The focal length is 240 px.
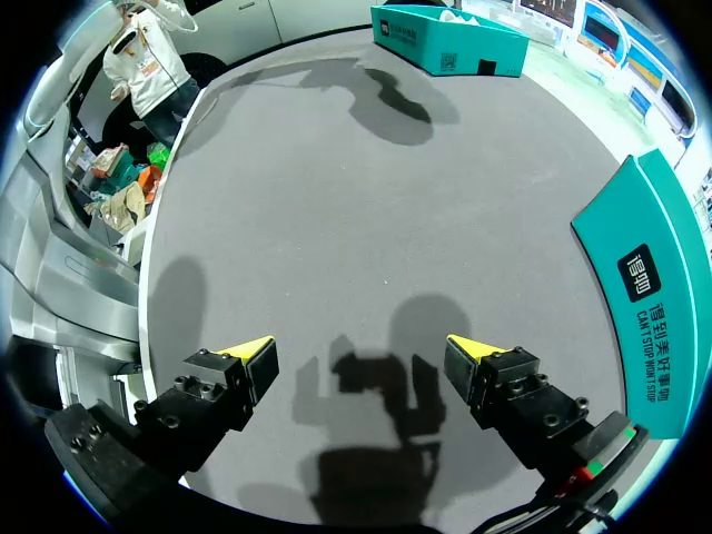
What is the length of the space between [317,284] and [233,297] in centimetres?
10.3

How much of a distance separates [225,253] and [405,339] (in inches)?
9.14

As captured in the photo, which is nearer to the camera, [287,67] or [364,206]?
[364,206]

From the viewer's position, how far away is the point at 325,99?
0.372 meters

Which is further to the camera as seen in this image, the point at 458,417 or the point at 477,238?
the point at 477,238

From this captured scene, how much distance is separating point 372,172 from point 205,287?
25.3 centimetres

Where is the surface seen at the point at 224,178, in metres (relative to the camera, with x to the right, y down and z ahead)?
(-0.220, -0.124, 0.319)

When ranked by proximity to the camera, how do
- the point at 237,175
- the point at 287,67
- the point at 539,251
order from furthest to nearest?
the point at 287,67 → the point at 237,175 → the point at 539,251

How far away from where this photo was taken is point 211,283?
0.810ft

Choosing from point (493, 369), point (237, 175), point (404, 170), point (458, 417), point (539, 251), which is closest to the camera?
point (493, 369)

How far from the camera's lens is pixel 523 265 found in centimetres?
20.9

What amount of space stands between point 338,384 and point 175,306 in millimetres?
242

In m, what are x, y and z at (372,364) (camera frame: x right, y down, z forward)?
(0.010, 0.096, 0.194)

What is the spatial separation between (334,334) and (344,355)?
0.022 meters

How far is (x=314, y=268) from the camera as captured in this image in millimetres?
238

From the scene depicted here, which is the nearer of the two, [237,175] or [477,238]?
[477,238]

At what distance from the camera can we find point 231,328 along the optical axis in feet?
0.726

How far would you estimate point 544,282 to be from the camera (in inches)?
7.79

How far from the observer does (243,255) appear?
256mm

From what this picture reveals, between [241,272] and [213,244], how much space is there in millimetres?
72

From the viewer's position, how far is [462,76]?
0.379 m

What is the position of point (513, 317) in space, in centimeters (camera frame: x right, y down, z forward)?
(14.9, 6.0, 19.1)

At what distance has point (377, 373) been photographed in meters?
0.190
